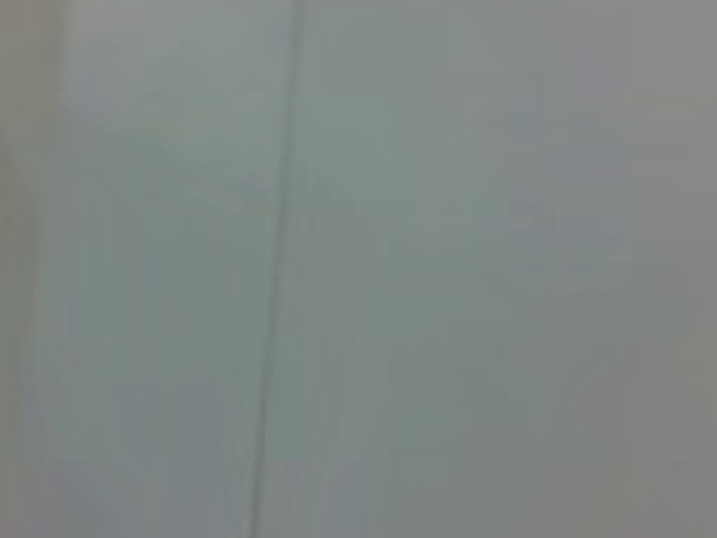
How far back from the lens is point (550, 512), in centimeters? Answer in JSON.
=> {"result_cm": 56.1}
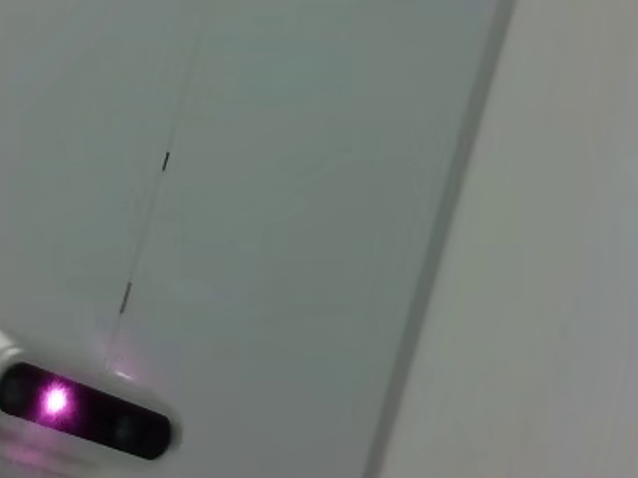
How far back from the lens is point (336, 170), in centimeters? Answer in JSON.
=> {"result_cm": 145.9}
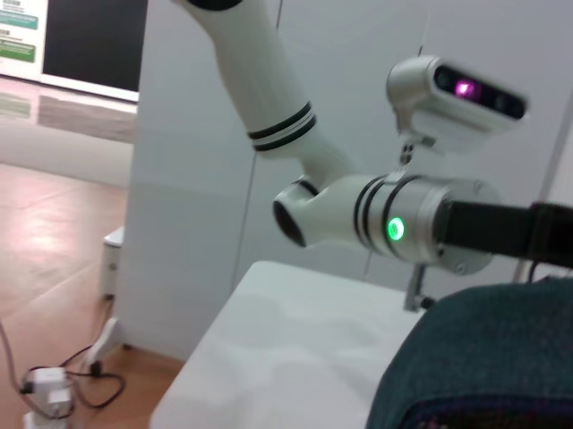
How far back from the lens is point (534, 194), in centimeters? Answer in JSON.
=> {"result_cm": 139.2}
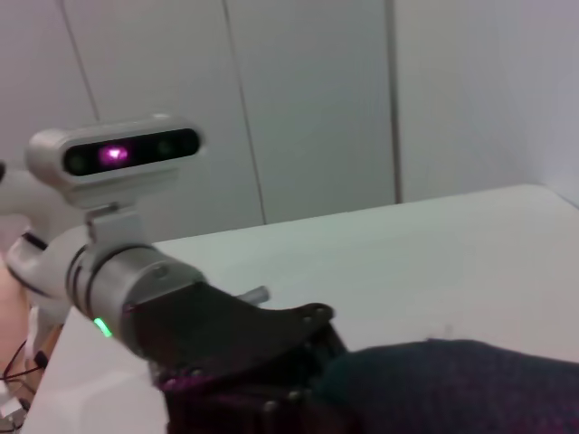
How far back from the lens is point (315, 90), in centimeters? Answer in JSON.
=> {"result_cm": 140.3}
